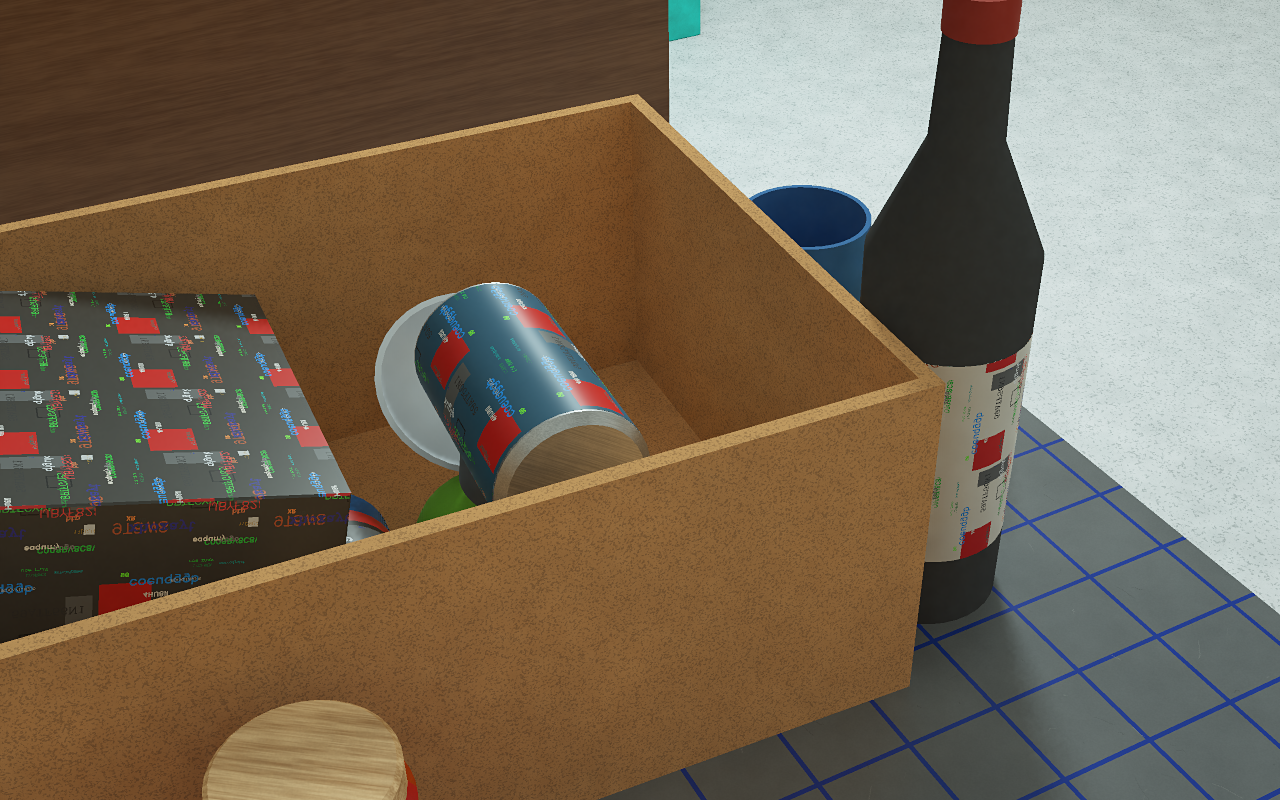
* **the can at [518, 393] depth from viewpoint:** 0.598 meters.
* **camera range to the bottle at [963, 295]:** 0.622 meters.
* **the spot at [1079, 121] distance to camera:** 2.808 meters.
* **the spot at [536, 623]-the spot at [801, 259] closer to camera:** The spot at [536, 623].
